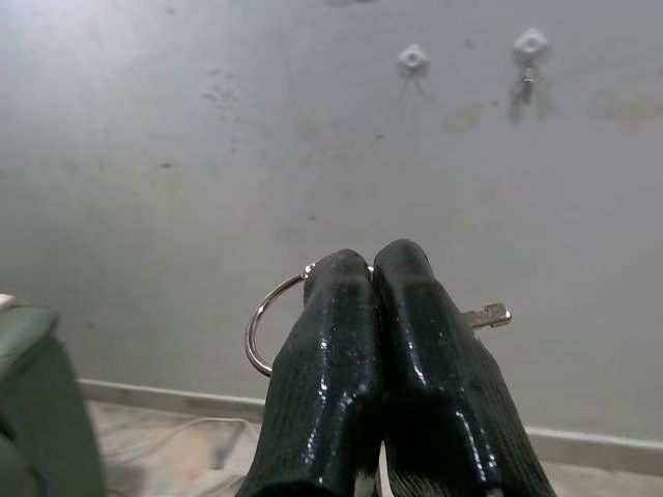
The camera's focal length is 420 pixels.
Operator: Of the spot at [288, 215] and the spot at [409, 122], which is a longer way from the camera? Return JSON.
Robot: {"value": "spot at [288, 215]"}
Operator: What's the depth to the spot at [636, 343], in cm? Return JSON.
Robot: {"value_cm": 87.3}
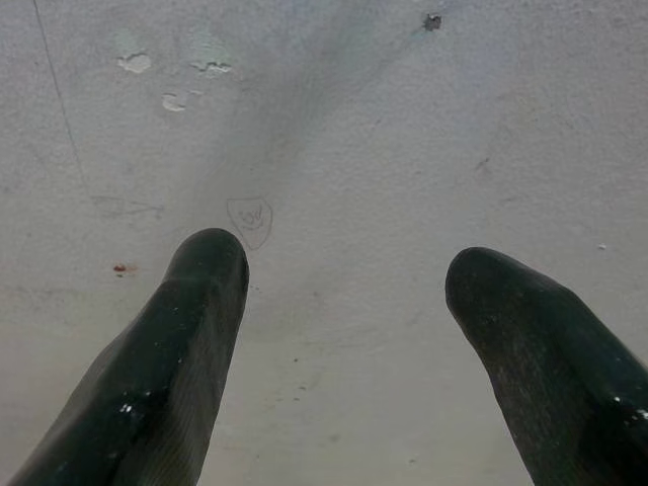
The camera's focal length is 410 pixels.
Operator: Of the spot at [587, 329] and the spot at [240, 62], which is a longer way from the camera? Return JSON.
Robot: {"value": "spot at [240, 62]"}
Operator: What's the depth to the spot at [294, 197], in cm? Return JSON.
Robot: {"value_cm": 25.7}
